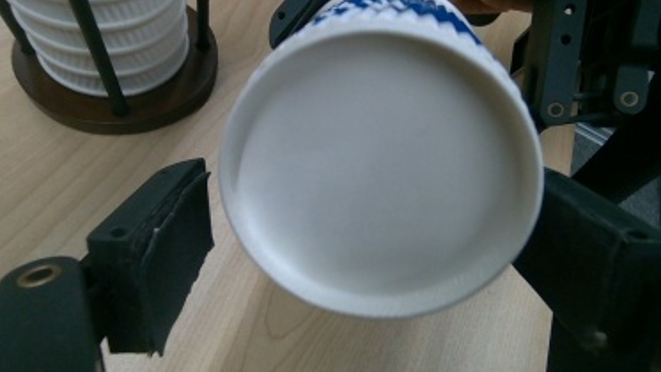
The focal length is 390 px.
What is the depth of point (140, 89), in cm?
20.4
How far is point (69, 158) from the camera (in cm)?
19.3
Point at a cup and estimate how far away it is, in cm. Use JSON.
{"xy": [381, 176], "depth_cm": 6.7}
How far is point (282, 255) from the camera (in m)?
0.07
